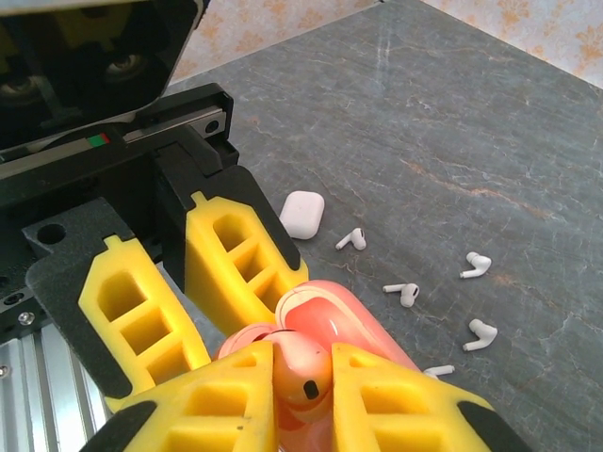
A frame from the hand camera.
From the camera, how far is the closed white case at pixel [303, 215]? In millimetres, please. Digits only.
401

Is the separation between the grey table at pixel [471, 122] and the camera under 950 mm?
yes

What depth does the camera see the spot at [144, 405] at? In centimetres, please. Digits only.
6.3

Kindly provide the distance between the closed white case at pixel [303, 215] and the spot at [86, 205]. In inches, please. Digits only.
12.2

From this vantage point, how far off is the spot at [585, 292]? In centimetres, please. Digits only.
34.2

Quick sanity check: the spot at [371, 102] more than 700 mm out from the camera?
no

